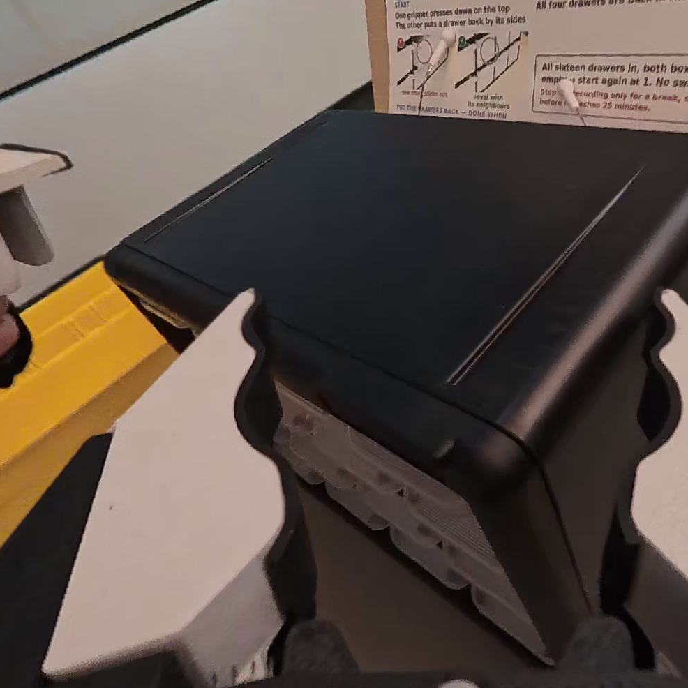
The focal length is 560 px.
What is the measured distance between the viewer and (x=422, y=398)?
15.0cm

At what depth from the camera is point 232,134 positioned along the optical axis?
122.40 inches

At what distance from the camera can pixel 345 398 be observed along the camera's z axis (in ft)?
0.543

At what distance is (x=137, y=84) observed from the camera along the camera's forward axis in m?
2.822

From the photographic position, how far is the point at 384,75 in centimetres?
45.0

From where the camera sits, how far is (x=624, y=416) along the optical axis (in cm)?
15.4

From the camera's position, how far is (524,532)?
14.1cm

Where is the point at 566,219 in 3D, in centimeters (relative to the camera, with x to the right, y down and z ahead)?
(7.8, -4.3, 17.9)

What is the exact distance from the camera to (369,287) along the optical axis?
197mm

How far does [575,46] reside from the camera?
0.304 m
